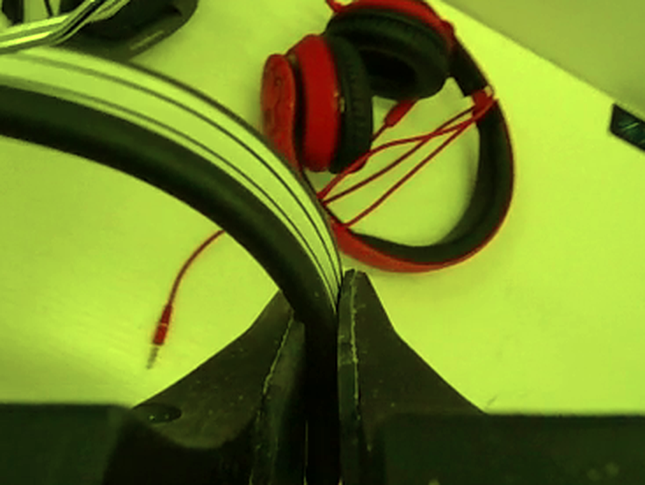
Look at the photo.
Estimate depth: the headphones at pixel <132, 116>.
Approximately 3.7 inches.

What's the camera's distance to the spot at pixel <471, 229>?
Approximately 18.2 inches.

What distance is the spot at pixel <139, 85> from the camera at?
Approximately 3.8 inches.

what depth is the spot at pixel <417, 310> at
Approximately 18.6 inches.

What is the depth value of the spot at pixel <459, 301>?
Approximately 19.1 inches.

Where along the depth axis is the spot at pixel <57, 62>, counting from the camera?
Approximately 3.7 inches.

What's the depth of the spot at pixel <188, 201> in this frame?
Approximately 3.9 inches.

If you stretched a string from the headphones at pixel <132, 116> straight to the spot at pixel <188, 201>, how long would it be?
Approximately 0.5 inches.

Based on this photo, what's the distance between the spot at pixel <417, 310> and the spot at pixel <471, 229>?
Approximately 2.6 inches.

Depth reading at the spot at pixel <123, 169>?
Approximately 3.8 inches.

